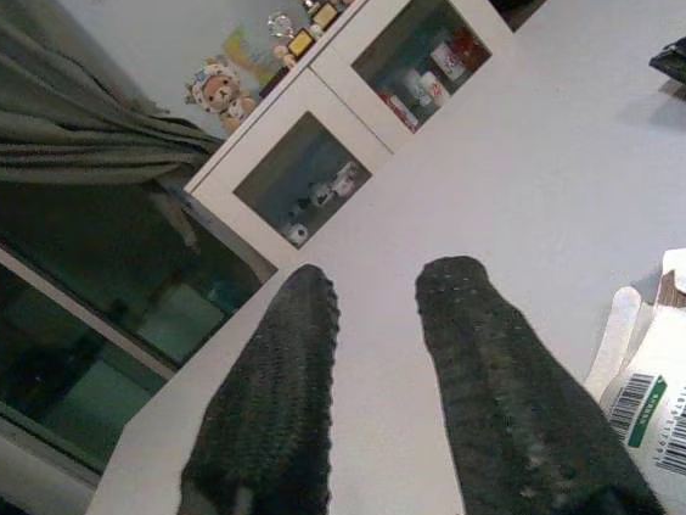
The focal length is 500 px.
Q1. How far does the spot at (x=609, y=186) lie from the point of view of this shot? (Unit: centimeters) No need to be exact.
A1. 28

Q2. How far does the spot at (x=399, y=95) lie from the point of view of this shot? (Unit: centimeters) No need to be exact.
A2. 106

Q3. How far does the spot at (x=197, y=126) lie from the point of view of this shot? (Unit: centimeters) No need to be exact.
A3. 130

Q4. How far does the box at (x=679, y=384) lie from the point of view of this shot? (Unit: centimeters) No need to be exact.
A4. 15

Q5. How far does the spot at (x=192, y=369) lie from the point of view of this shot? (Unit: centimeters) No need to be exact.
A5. 69

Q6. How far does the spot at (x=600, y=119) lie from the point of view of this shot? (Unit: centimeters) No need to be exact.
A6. 34

